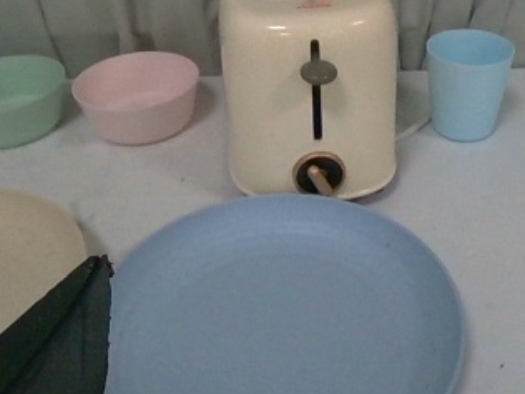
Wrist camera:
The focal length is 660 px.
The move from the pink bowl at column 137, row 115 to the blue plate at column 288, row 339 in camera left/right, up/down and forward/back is 13.7cm to the right, 13.7cm down and 18.0cm back.
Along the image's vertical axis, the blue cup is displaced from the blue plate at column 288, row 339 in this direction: up.
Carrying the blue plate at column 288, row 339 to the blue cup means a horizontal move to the right in the frame.
